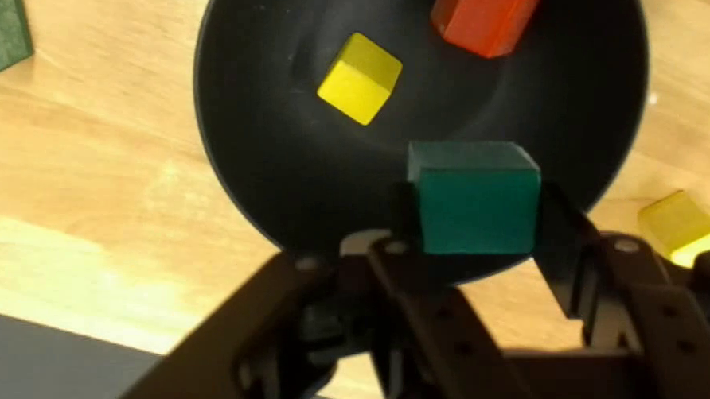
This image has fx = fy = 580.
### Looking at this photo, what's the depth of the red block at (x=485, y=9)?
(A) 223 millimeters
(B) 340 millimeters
(A) 223 millimeters

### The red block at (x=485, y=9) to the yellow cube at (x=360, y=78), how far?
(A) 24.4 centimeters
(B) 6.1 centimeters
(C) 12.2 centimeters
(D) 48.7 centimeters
(B) 6.1 centimeters

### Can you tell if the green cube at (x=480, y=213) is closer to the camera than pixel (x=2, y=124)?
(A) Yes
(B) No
(A) Yes

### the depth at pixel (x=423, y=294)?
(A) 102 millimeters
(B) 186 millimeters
(A) 102 millimeters

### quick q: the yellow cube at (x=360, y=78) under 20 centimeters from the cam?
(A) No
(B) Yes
(A) No

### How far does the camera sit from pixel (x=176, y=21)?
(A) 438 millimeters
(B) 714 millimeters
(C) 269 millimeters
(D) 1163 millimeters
(C) 269 millimeters

